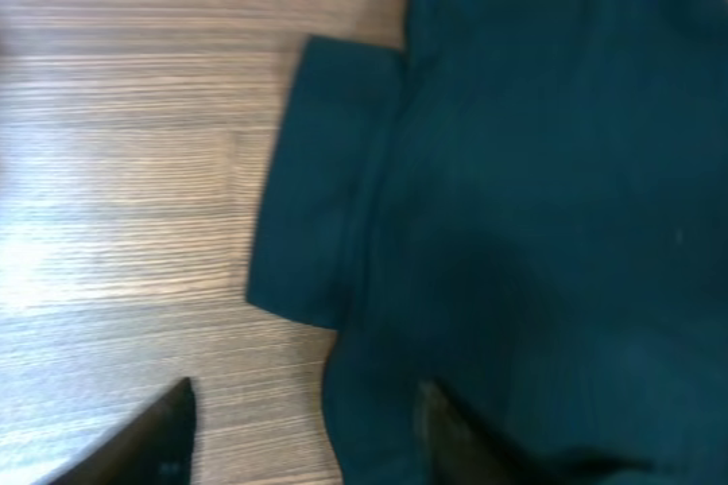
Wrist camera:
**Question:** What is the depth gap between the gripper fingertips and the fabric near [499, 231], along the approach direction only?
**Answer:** 19.2 centimeters

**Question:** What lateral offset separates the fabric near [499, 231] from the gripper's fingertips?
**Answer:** Right: 12.3 centimeters

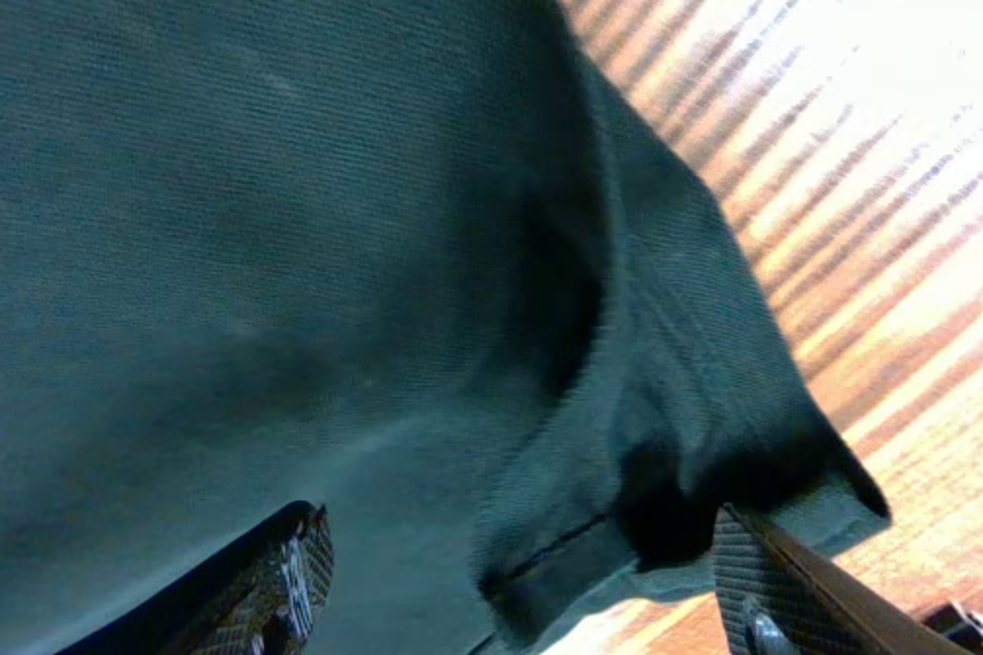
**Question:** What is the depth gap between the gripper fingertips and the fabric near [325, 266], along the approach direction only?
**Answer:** 2.5 centimeters

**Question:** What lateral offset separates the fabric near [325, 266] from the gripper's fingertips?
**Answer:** Left: 3.2 centimeters

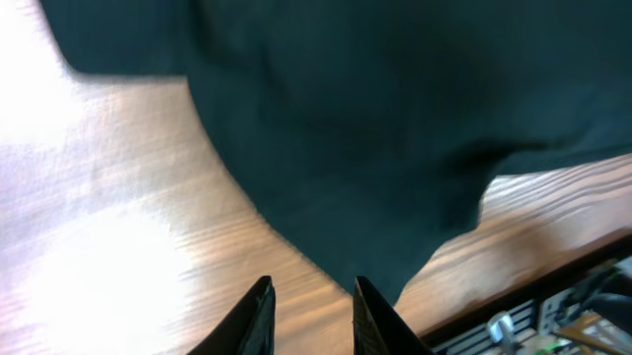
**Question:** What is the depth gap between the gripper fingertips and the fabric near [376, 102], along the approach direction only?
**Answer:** 16.8 centimeters

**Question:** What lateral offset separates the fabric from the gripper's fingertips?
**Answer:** Right: 4.5 centimeters

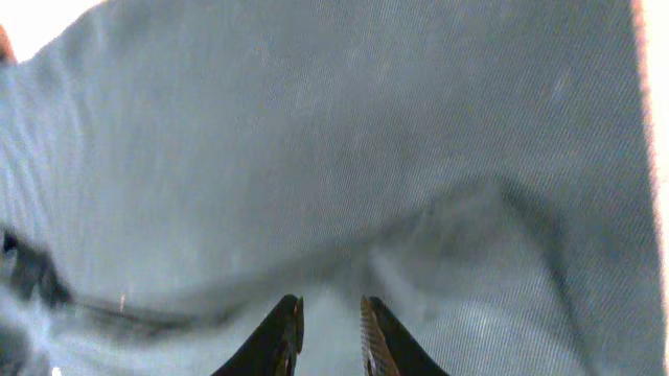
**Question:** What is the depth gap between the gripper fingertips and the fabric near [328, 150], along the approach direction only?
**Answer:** 5.8 centimeters

